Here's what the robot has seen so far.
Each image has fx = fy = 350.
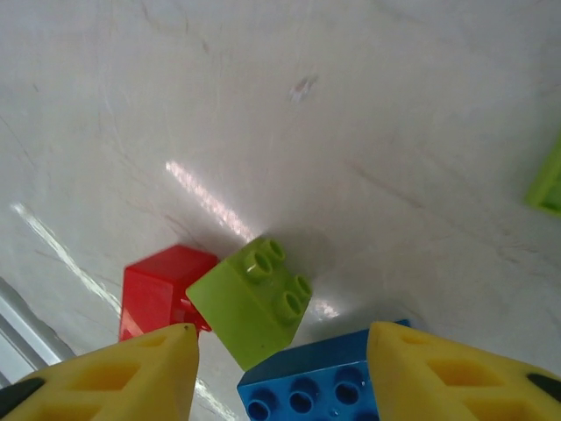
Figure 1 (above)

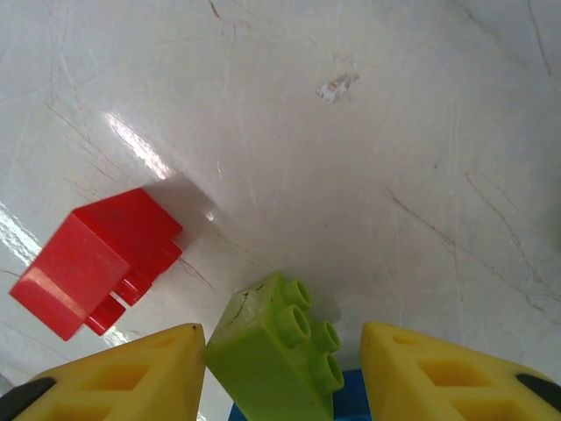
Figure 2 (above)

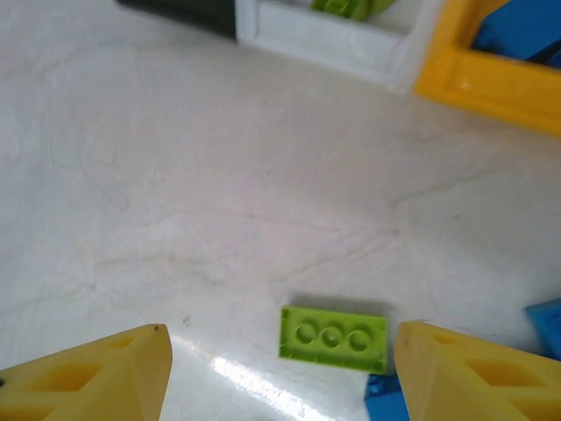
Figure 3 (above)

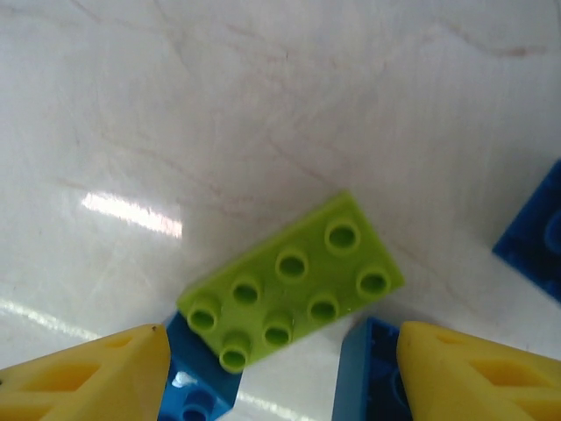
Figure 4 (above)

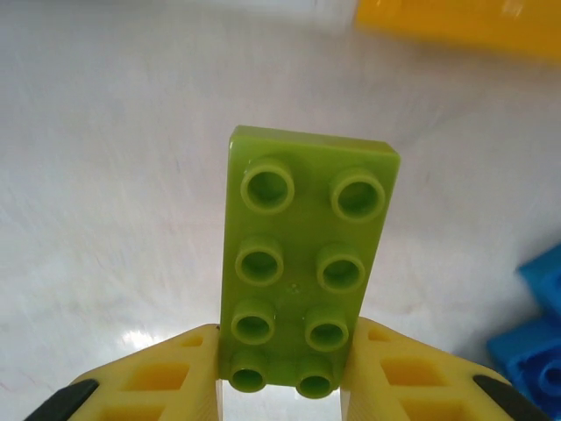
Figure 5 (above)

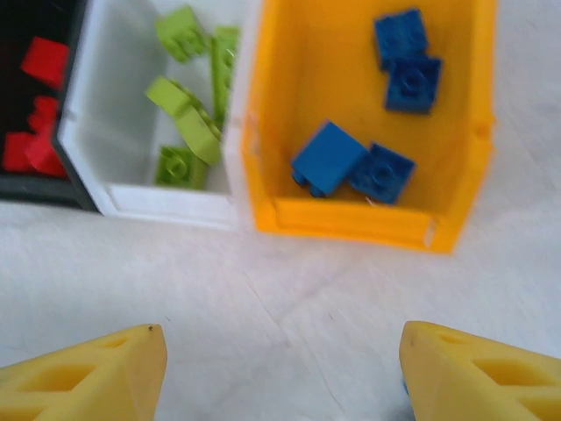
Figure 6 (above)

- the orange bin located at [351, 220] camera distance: 20.3 cm
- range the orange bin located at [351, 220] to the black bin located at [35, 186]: 23.6 cm
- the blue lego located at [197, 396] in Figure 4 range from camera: 10.4 cm
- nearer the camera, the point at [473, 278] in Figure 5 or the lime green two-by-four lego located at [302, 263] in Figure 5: The lime green two-by-four lego located at [302, 263] in Figure 5
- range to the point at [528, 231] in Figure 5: 16.1 cm
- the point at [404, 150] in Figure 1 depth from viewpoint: 11.2 cm
